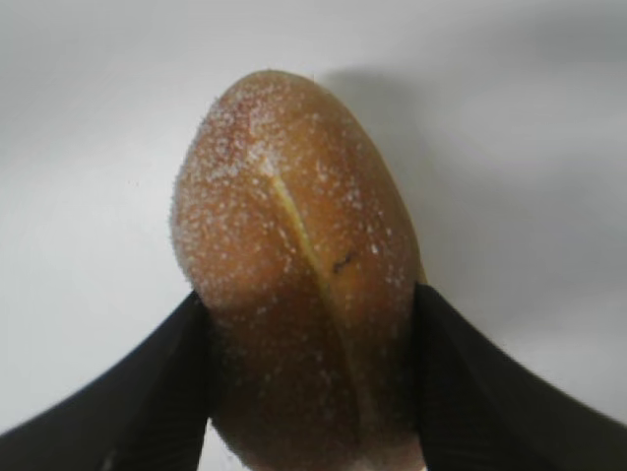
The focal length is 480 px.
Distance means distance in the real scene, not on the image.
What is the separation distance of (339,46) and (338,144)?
8.5cm

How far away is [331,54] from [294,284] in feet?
0.360

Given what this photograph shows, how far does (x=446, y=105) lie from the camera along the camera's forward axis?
17.6 cm

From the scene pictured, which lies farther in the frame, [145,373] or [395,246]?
[395,246]

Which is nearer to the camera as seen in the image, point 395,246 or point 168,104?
point 395,246

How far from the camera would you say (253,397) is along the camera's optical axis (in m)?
0.104

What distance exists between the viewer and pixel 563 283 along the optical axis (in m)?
0.188

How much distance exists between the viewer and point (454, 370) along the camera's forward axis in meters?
0.085

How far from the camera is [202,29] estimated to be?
17.8 centimetres

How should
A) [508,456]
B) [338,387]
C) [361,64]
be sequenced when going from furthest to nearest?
1. [361,64]
2. [338,387]
3. [508,456]

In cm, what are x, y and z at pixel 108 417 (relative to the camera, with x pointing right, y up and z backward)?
(-2.8, -2.5, -6.9)

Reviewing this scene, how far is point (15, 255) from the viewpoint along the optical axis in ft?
0.684

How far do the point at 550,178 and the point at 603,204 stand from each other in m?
0.022

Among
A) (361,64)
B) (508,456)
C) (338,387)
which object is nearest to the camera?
(508,456)

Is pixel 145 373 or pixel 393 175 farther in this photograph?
pixel 393 175

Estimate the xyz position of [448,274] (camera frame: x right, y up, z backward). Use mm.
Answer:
(53, -15, -192)

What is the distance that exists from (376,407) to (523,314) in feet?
0.367

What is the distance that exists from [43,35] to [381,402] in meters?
0.181

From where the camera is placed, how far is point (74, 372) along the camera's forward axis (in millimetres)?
220

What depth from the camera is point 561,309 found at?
0.624 ft

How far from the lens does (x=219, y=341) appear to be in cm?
10.6

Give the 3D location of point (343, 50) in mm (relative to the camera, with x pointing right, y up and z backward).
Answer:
(11, 68, -175)
